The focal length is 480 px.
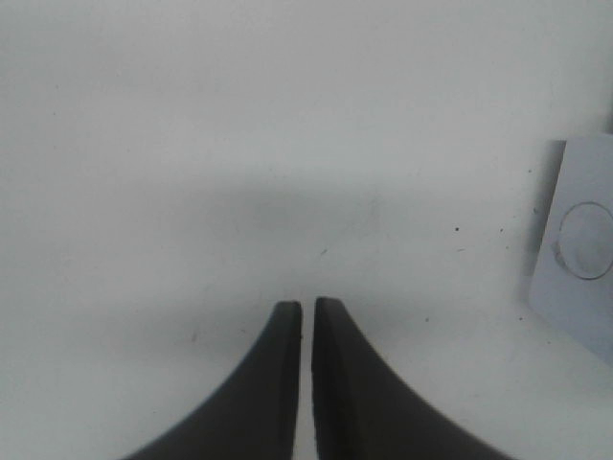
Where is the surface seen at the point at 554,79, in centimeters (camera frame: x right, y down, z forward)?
(12.9, -6.9, 25.1)

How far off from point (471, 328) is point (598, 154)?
0.391ft

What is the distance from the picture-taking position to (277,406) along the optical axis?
7.3cm

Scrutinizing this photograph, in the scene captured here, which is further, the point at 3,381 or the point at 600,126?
the point at 600,126

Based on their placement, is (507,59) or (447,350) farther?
(447,350)

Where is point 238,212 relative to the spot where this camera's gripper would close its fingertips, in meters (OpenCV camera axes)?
(-0.034, -0.031, 0.118)

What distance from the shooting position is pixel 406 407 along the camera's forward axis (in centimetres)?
7.2

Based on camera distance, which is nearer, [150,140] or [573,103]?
[150,140]

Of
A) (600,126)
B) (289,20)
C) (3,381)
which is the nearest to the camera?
(289,20)

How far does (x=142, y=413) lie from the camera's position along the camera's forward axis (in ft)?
0.849

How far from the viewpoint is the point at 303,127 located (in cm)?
23.3

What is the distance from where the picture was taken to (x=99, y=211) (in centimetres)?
22.6

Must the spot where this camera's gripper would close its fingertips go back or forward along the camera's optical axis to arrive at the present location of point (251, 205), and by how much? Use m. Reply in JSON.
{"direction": "forward", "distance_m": 0.119}

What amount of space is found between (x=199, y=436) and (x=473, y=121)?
224 millimetres

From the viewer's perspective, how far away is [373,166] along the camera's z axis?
24.6 cm

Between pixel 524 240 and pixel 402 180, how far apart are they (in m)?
0.084

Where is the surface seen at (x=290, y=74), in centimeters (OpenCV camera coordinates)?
(-0.7, -6.5, 22.6)

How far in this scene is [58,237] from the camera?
226mm

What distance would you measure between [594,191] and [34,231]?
26.1 cm

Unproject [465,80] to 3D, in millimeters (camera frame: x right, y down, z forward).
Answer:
(80, -66, 243)

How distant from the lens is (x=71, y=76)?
20.9 centimetres

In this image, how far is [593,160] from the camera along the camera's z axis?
22.7cm

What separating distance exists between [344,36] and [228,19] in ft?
0.177

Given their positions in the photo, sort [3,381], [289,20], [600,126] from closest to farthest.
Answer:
[289,20]
[3,381]
[600,126]

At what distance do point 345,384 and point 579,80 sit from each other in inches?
9.54

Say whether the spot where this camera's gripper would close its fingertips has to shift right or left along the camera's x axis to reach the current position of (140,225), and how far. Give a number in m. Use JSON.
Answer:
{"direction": "left", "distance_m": 0.080}

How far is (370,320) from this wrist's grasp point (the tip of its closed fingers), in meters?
0.157
